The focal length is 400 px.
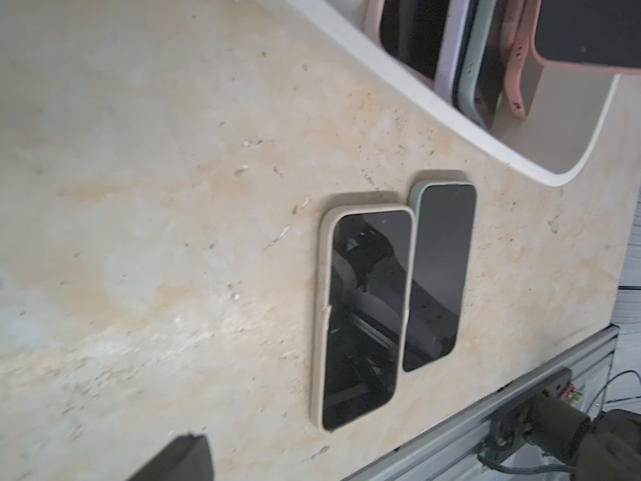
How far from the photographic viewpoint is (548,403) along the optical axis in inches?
18.33

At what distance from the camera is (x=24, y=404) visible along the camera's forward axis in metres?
0.193

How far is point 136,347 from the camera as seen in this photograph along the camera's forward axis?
0.211 metres

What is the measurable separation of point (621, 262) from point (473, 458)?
40.6 cm

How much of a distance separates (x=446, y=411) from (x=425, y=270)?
16.3 cm

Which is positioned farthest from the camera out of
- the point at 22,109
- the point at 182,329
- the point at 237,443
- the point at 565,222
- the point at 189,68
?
the point at 565,222

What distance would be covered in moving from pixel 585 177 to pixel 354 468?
0.402 metres

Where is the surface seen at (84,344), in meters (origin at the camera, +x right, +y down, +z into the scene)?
(-0.102, 0.043, 0.199)

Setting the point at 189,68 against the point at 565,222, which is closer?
the point at 189,68

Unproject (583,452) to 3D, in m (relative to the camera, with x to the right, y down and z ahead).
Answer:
(0.058, 0.044, 0.082)

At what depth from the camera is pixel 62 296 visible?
0.622 feet

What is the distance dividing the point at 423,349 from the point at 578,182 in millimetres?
294

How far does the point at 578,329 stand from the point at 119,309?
1.936 feet

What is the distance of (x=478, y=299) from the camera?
1.223 ft

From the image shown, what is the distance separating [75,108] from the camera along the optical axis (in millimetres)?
174

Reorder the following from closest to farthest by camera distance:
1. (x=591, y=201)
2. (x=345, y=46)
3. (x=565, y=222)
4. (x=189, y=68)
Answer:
(x=345, y=46), (x=189, y=68), (x=565, y=222), (x=591, y=201)

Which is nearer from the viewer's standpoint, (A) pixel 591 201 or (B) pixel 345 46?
(B) pixel 345 46

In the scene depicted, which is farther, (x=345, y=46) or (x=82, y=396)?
(x=82, y=396)

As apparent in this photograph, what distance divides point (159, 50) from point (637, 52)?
225 mm

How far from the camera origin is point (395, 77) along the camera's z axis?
0.157 metres

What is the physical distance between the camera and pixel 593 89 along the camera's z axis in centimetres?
27.2

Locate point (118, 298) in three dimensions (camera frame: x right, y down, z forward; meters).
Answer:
(-0.090, 0.024, 0.202)

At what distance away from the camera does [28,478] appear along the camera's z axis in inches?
7.93
